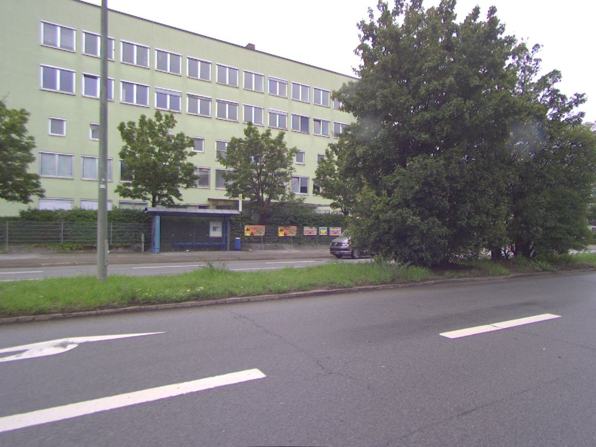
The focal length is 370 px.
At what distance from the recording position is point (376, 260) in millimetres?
10683

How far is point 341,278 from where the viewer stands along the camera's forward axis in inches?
338

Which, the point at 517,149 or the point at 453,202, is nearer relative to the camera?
the point at 453,202

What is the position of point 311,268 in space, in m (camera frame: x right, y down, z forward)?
(0.36, 1.18, 9.97)

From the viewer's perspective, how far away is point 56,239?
2009cm

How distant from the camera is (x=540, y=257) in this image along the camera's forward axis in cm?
1374

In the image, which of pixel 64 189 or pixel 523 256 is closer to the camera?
pixel 523 256

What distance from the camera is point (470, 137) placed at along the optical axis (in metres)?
10.6

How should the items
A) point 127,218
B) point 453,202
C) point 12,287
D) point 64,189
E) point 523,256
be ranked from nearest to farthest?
point 12,287, point 453,202, point 523,256, point 127,218, point 64,189

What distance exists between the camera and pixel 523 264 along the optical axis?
13.0 meters

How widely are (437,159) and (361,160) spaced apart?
2.81m

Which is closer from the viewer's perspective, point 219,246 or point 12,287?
point 12,287

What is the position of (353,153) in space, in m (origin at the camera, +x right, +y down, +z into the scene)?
(1.73, -2.10, 11.55)

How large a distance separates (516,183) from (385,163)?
221 inches

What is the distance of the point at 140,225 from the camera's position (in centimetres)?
2267

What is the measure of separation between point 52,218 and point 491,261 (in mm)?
21876

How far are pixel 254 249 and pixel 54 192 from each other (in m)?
17.3

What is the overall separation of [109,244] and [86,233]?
4.43ft

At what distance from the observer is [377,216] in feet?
34.5

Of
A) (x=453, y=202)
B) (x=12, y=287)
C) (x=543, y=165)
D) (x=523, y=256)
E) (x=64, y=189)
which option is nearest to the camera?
(x=12, y=287)

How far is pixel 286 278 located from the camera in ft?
27.0

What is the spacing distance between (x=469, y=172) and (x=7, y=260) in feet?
59.4

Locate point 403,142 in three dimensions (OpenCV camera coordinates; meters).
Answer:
(3.23, -2.39, 11.31)
